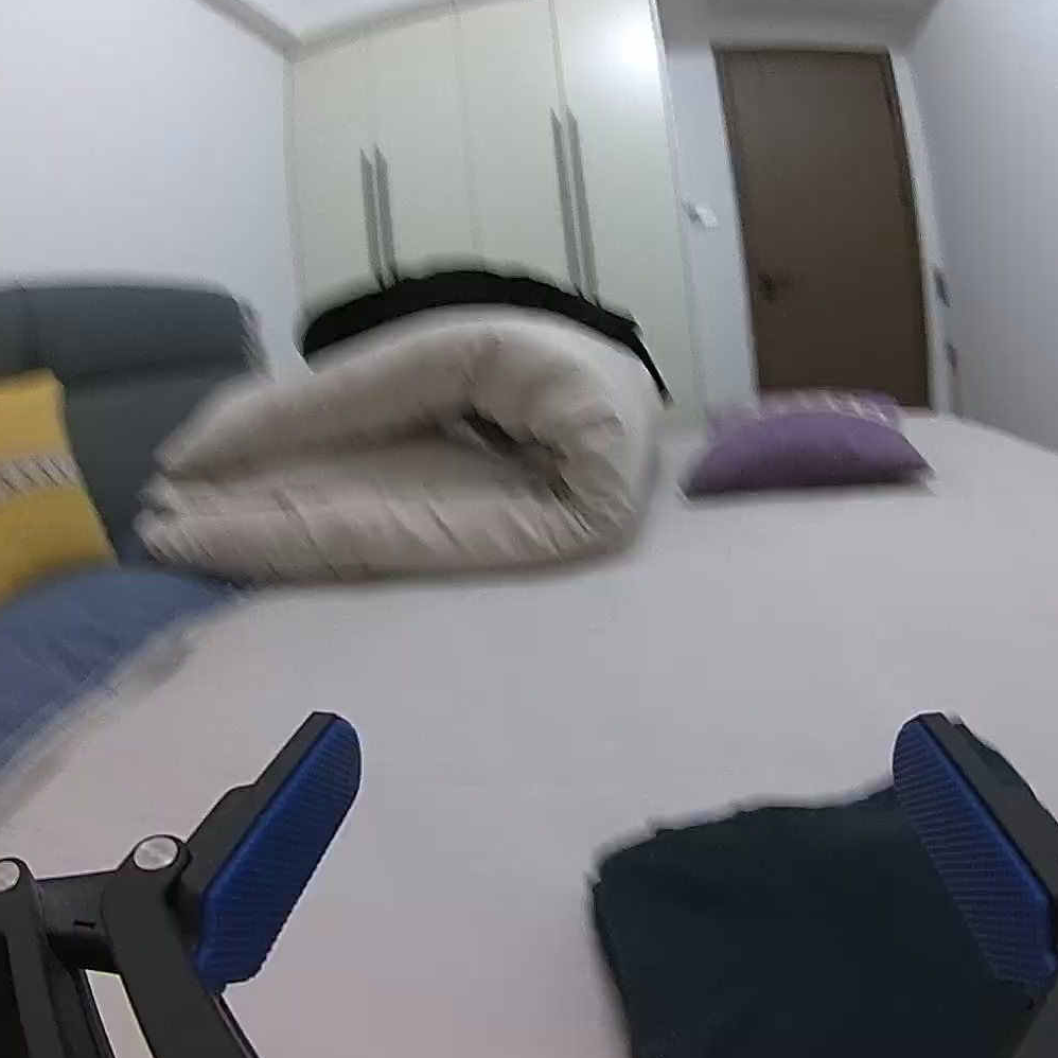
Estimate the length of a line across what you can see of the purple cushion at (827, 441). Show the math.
Actual span ≈ 35.5 cm
Endpoints: (705, 449), (904, 436)
Span in pixels = √((904 − 705)² + (449 − 436)²) = 199 px
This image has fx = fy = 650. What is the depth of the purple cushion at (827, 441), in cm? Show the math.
Distance = focal length × actual span ÷ span in pixels = 650 × 35.5 ÷ 199 = 116.0 cm
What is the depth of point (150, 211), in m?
1.699
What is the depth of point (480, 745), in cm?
51.8
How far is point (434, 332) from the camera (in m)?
0.971
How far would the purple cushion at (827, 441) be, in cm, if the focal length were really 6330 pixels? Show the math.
Distance = focal length × actual span ÷ span in pixels = 6330 × 35.5 ÷ 199 = 1129.2 cm
